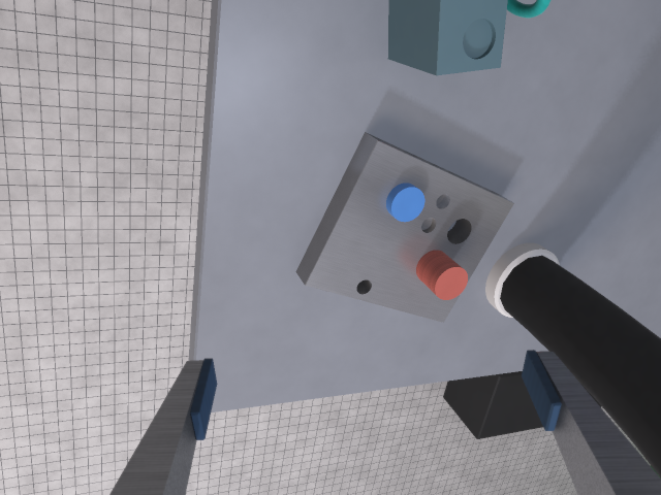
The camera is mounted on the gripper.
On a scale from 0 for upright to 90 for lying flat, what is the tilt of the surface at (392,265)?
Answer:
90°
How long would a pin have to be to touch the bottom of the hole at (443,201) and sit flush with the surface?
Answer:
1 cm
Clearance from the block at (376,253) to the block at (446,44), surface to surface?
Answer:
6 cm
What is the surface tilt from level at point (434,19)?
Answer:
89°
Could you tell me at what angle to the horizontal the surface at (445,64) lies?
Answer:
0°
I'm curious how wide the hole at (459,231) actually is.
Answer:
3 cm
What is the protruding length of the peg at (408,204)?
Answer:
1 cm
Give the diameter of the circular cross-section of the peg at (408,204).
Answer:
3 cm
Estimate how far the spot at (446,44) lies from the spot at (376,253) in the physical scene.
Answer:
20 cm
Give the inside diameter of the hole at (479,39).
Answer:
3 cm
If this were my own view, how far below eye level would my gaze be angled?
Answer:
56°
